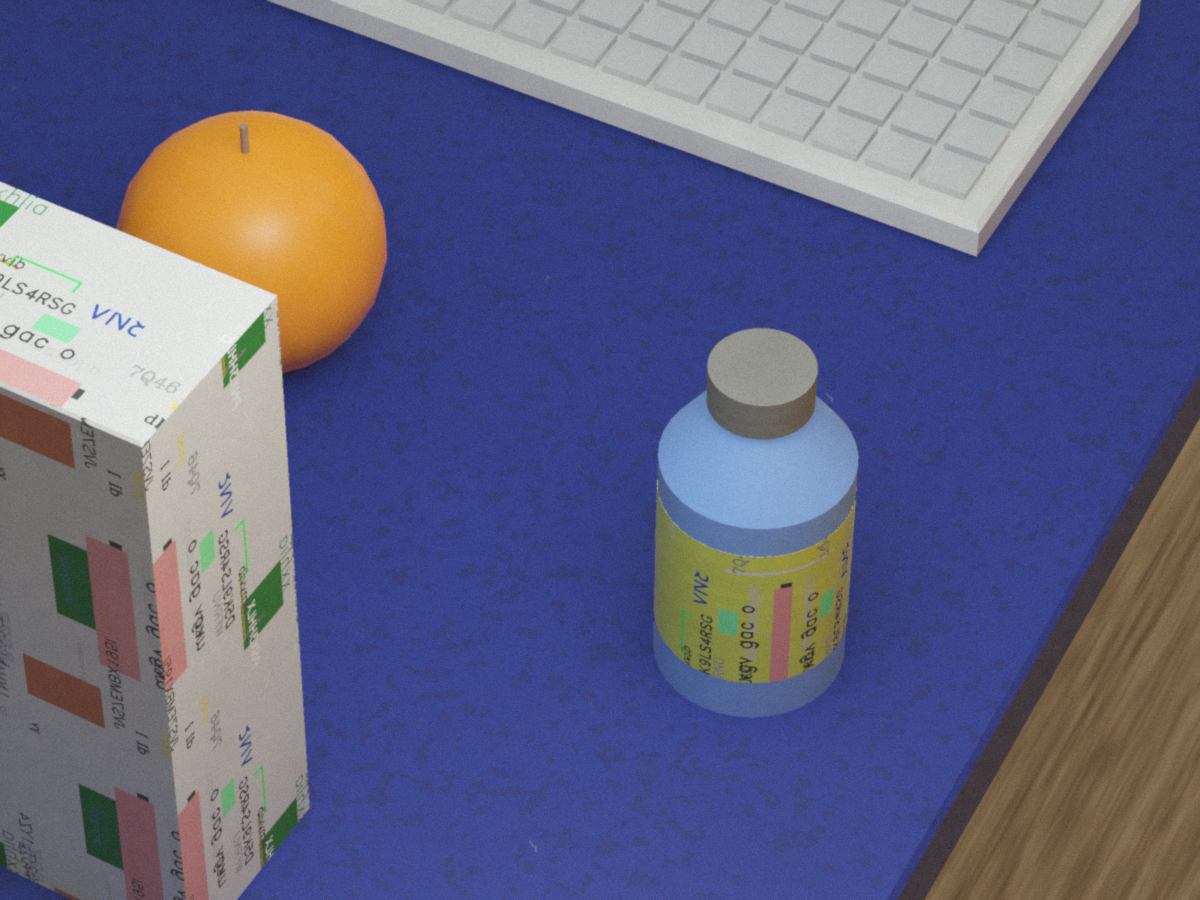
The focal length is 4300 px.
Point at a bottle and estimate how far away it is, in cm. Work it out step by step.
Position in the image: (754, 532)
Edges: (656, 518), (853, 526)
Span in pixels = sqrt((853 - 656)^2 + (526 - 518)^2) = 197 px
True span ≈ 5.5 cm
Distance from the camera = focal length * true span / span in pixels = 4300 * 5.5 / 197 = 120.1 cm
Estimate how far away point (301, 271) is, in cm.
127.7
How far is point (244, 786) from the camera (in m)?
1.160
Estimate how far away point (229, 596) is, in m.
1.105
